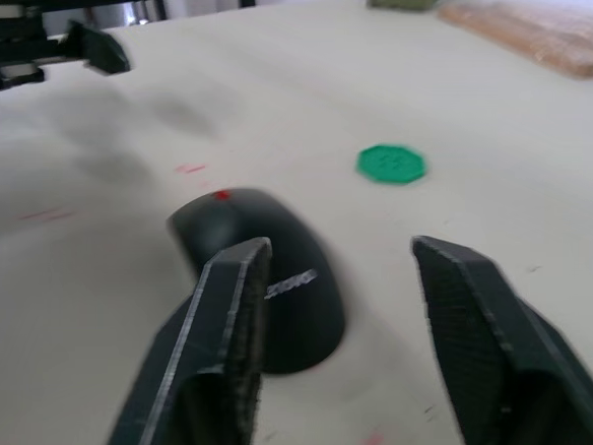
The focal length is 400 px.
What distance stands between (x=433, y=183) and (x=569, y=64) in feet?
0.940

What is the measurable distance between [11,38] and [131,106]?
11.0cm

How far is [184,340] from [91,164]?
0.871ft

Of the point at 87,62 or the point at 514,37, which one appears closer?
the point at 87,62

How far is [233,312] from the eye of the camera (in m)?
0.065

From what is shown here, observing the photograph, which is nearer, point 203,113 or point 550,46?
point 203,113

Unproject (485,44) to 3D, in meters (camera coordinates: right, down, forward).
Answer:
(0.243, -0.229, 0.504)

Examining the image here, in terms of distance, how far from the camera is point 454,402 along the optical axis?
75mm

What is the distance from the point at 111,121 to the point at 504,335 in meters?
0.353

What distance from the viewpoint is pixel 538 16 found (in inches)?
21.25

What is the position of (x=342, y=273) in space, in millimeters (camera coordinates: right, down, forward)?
(22, 25, 192)

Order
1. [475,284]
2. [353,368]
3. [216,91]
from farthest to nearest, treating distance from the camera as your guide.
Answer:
[216,91] > [353,368] > [475,284]

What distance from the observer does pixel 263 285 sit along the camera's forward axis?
85 mm

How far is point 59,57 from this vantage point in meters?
0.281

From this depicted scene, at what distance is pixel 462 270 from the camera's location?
73 millimetres

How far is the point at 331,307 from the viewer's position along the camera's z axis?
165 mm

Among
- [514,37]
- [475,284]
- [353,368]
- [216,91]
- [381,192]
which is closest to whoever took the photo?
[475,284]

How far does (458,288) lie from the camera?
0.073 metres

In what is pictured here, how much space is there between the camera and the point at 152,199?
248 mm

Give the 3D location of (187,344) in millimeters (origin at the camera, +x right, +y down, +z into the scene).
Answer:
(-17, 19, 61)

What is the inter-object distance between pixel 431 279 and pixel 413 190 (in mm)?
163

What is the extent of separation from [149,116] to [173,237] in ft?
0.564

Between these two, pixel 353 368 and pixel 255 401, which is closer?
pixel 255 401
